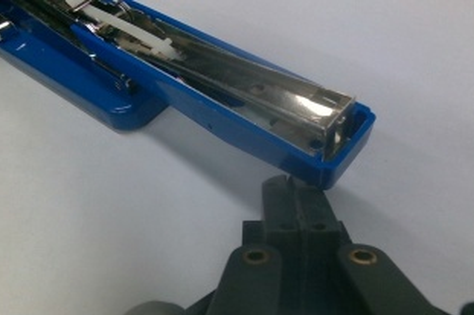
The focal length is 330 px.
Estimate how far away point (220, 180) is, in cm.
12.3
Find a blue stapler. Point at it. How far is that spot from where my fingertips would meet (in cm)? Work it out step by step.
Where the fingertips would meet: pixel (284, 201), depth ≈ 11.2 cm
Blue stapler: pixel (127, 63), depth ≈ 11.5 cm
Forward = object depth − fingertip depth = 11.5 − 11.2 = 0.3 cm
Right of the fingertips ≈ -5.5 cm
Down from the fingertips ≈ -4.8 cm
Straight-line distance = √(forward² + right² + down²) = √(0.3² + (-5.5)² + (-4.8)²) = 7.3 cm
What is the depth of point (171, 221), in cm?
11.5
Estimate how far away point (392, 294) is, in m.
0.057
